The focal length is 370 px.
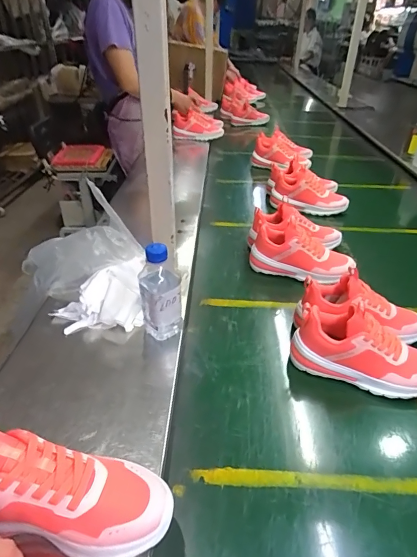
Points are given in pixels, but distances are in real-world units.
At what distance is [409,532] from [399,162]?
138.1cm

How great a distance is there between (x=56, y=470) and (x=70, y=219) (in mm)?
2072

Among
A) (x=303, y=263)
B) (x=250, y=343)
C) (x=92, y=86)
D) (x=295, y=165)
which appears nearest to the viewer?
(x=250, y=343)

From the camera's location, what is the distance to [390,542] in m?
0.397

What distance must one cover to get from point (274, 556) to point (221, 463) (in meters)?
0.117

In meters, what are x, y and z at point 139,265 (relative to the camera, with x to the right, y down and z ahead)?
(-0.132, -0.025, 0.713)

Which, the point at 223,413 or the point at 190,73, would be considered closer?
the point at 223,413

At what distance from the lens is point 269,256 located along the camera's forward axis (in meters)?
0.807

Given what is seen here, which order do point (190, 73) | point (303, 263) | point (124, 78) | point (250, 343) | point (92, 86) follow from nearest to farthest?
point (250, 343), point (303, 263), point (124, 78), point (92, 86), point (190, 73)

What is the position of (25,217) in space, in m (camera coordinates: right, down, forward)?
(-1.152, -0.383, 2.358)

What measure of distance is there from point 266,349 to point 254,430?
6.03 inches

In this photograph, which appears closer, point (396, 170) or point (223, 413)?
point (223, 413)

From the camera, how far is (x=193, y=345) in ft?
2.126

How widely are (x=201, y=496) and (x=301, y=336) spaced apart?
0.277 m

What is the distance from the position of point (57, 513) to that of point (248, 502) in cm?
21.3

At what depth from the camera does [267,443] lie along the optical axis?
49.6cm

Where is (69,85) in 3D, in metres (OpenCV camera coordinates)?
(-0.814, -1.125, 2.199)

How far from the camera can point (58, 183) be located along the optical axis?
6.889 ft

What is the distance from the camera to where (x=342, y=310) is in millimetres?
603

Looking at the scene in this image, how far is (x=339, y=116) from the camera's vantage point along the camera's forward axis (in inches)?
87.17

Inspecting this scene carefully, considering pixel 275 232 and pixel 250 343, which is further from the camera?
pixel 275 232

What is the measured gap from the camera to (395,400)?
55.1 centimetres

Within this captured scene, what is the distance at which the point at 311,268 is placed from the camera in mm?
788
